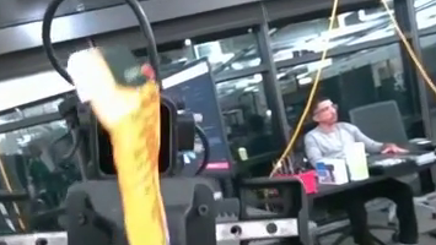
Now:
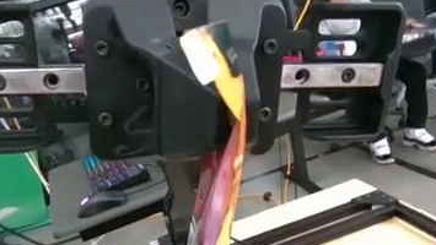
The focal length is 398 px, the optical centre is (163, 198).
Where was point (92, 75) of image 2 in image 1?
moved
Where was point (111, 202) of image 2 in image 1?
out of view
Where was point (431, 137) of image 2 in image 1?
out of view
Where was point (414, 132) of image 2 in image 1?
out of view
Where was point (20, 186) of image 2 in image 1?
out of view
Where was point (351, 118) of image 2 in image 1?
moved
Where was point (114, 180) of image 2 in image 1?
out of view
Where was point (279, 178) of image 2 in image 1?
out of view
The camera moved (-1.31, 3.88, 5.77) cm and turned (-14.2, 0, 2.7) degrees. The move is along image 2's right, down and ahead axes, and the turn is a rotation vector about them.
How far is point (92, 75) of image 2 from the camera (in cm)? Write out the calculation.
In image 1: it moved, so can't triangulate
Depth ≈ 14.2 cm
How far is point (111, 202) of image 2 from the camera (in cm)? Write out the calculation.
In image 1: out of view, so can't triangulate
Depth ≈ 98.2 cm
